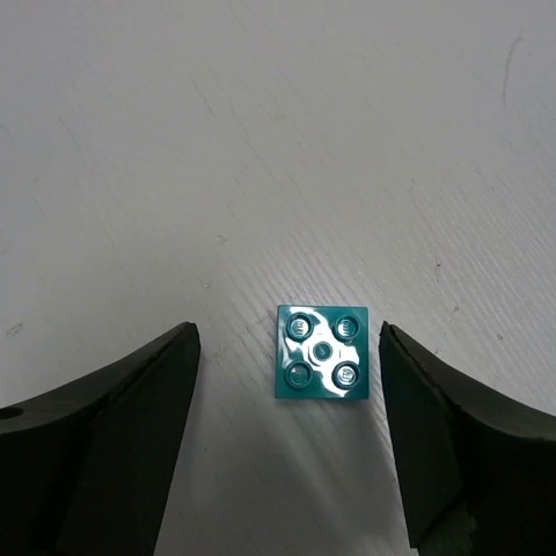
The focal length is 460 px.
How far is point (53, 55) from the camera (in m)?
0.195
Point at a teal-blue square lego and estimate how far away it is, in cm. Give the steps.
Location: (321, 341)
Edges: (322, 306), (322, 397)
Apparent span = 397 - 306 = 91 px
Physical span ≈ 3.0 cm
Distance from the camera = focal length · physical span / apparent span = 460 · 3.0 / 91 = 15.2 cm
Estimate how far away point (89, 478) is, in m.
0.077
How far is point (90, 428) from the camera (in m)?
0.077
